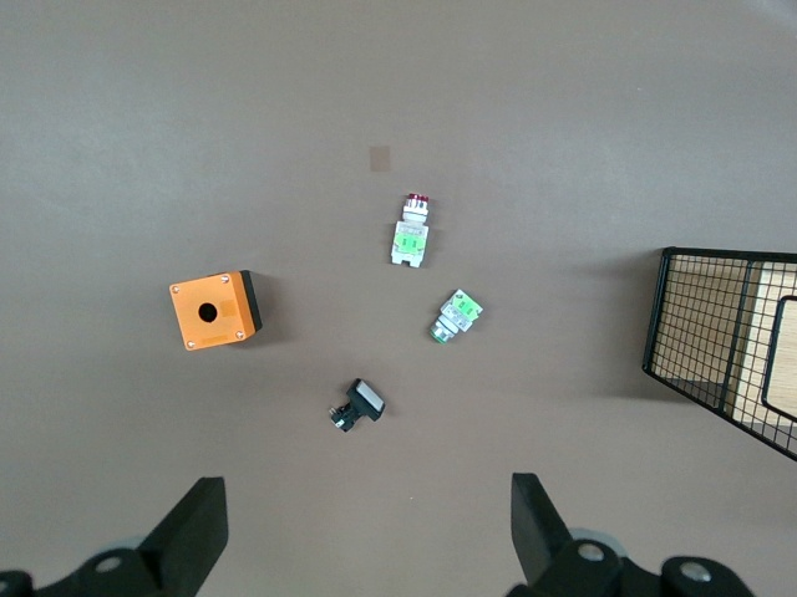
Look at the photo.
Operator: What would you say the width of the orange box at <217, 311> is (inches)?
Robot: About 3.4 in across.
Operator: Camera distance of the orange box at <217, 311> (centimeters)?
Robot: It's roughly 54.6 cm from the lens.
